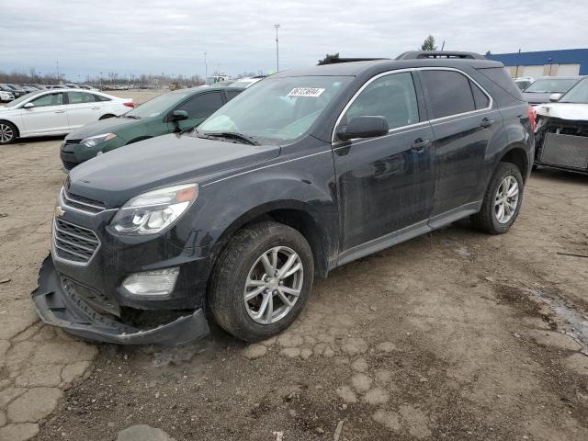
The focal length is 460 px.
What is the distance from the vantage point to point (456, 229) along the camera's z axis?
5.32 m

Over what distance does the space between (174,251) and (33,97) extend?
42.5 feet

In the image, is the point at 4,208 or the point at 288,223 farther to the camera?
the point at 4,208

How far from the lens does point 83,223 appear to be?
9.00 ft

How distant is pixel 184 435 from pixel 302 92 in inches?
103

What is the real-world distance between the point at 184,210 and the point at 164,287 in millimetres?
449

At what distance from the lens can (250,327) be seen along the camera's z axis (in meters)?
2.93

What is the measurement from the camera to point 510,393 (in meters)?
2.58

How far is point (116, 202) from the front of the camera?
2.68 metres

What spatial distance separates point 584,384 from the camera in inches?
104

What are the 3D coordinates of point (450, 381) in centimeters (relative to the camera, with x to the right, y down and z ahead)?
(91, 94, 269)

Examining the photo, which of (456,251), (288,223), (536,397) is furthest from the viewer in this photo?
(456,251)

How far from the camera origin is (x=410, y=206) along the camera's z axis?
3.81 m

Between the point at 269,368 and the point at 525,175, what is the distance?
3906 millimetres

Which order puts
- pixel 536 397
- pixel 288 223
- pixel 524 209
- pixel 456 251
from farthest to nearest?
pixel 524 209
pixel 456 251
pixel 288 223
pixel 536 397

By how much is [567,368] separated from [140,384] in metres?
2.57

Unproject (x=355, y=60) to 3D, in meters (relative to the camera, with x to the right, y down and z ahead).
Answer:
(0.59, -1.56, 4.46)

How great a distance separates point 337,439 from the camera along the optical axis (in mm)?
2281

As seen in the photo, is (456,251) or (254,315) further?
(456,251)

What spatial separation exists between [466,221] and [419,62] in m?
2.19

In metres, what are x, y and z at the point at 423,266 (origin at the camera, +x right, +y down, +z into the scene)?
(1.21, 0.43, 4.30)

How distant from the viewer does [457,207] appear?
438 cm

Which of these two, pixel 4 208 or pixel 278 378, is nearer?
pixel 278 378
